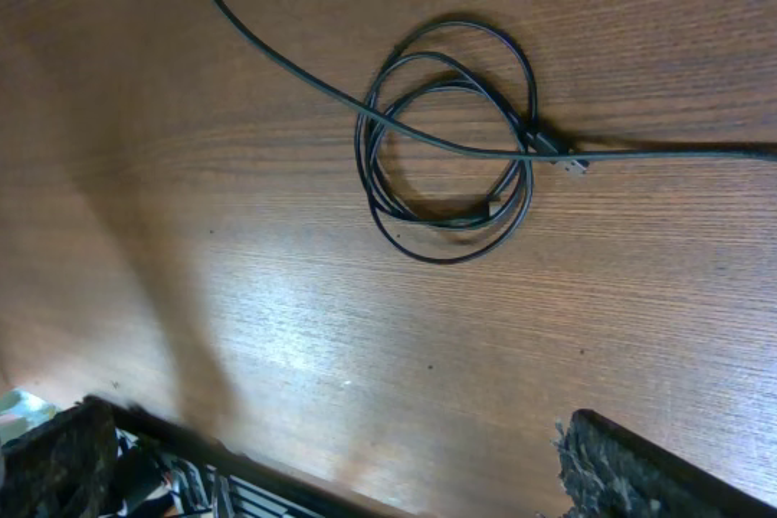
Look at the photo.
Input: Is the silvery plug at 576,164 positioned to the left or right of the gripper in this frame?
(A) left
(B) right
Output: (B) right
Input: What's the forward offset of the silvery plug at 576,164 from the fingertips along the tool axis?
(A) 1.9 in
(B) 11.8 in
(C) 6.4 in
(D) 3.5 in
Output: (C) 6.4 in
